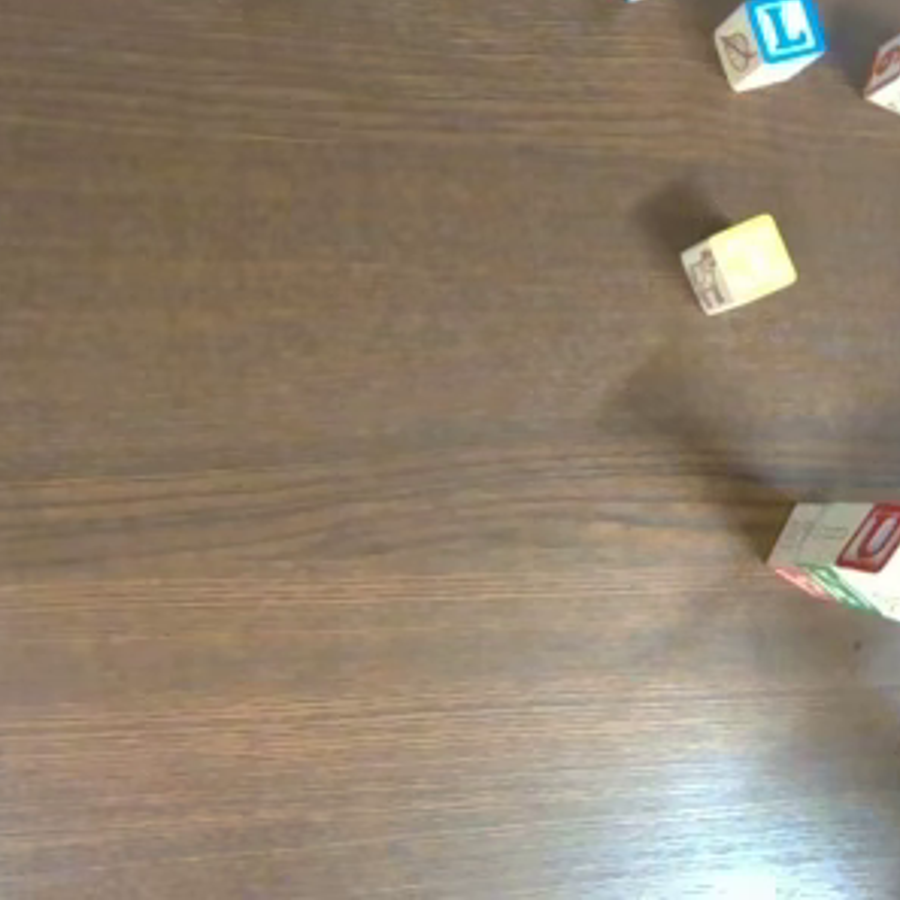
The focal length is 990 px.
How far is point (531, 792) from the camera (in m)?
0.391
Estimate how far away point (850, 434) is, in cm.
43.7
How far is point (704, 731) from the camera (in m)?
0.407
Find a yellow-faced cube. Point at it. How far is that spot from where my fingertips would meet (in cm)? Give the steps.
Where the fingertips would meet: pixel (430, 704), depth ~ 9.5 cm
Yellow-faced cube: pixel (740, 262), depth ~ 40.6 cm
Forward = object depth - fingertip depth = 40.6 - 9.5 = 31.1 cm
Right of the fingertips ~ 12.5 cm
Down from the fingertips ~ -7.3 cm
Straight-line distance = sqrt(forward**2 + right**2 + down**2) = sqrt(31.1**2 + 12.5**2 + (-7.3)**2) = 34.3 cm
